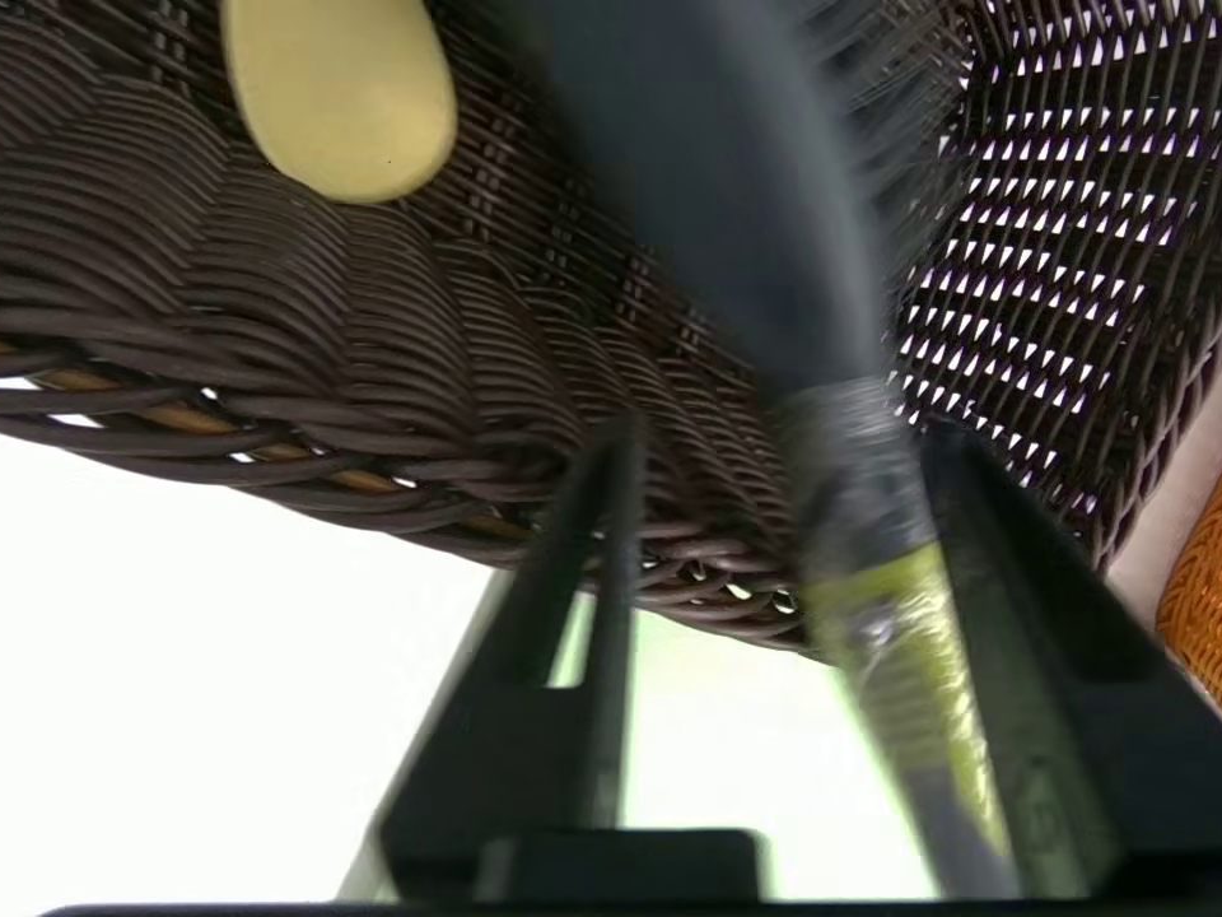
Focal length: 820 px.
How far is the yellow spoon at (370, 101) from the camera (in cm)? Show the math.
Actual size ≈ 4.0 cm
Endpoints: (238, 101), (455, 101)
Apparent size = 455 - 238 = 217 px
Distance from the camera = focal length · actual size / apparent size = 820 · 4.0 / 217 = 15.1 cm
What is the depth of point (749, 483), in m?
0.16
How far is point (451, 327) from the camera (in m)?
0.14
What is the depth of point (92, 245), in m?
0.10
